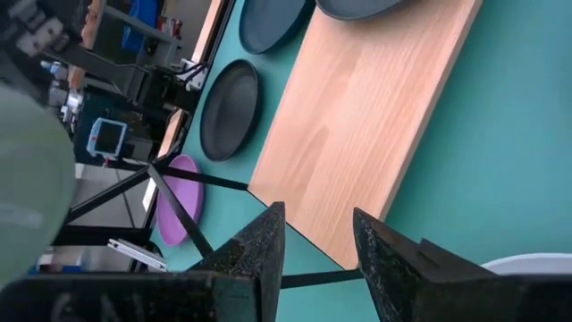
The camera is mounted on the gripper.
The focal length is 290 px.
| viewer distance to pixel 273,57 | 48.9 centimetres |
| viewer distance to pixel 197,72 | 64.4 centimetres |
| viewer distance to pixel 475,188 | 24.2 centimetres |
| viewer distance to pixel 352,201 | 28.6 centimetres |
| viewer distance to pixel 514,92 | 23.5 centimetres |
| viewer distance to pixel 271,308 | 7.8 centimetres |
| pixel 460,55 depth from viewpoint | 27.0 centimetres |
